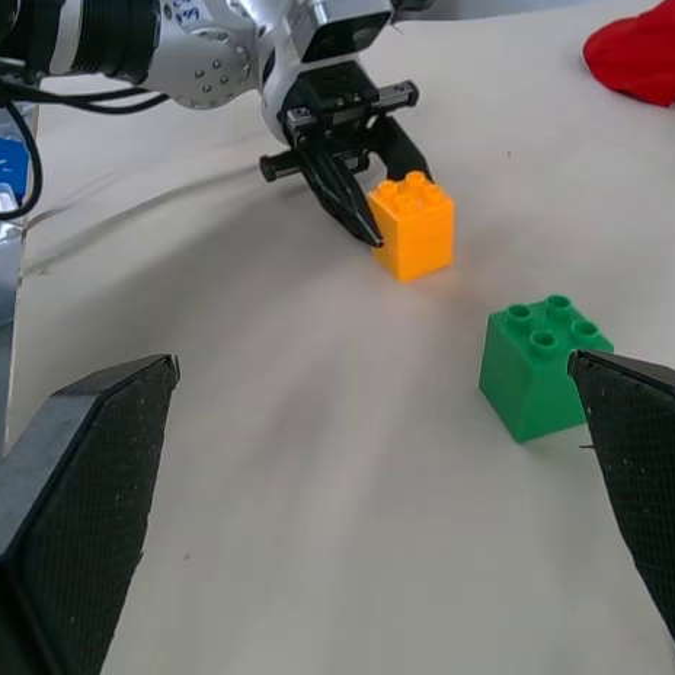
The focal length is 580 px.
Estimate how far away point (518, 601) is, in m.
0.163
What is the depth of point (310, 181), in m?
0.325
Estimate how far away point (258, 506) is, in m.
0.196
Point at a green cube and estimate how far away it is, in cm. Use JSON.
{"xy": [527, 384], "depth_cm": 19.1}
